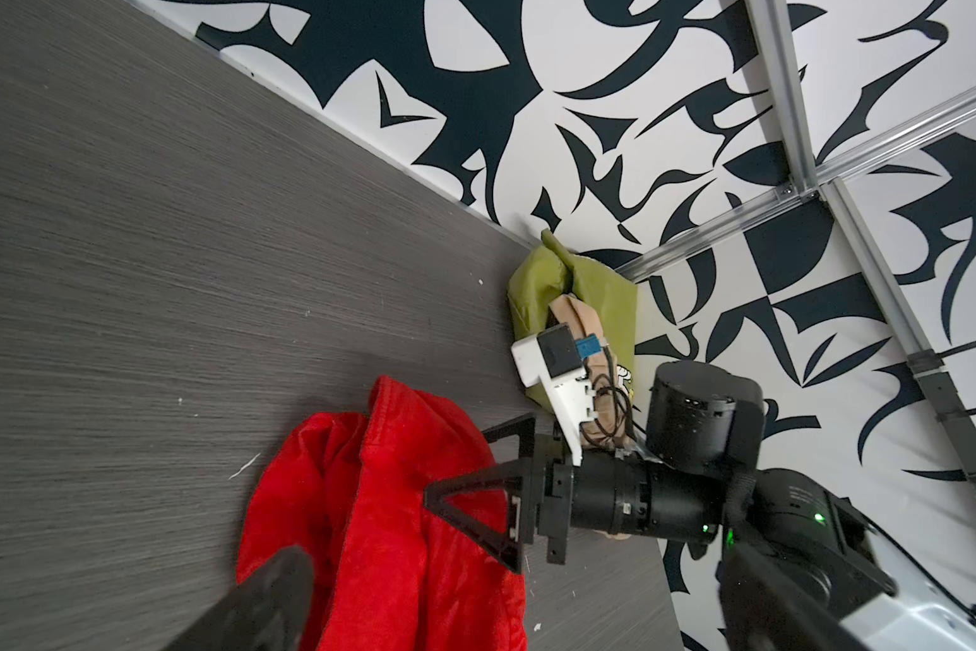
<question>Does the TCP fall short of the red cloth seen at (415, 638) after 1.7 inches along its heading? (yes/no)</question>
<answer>Yes</answer>
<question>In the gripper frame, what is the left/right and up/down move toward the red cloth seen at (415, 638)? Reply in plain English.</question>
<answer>Aligning the claw with the red cloth seen at (415, 638) in the end effector's frame takes 0.058 metres to the left and 0.200 metres down.</answer>
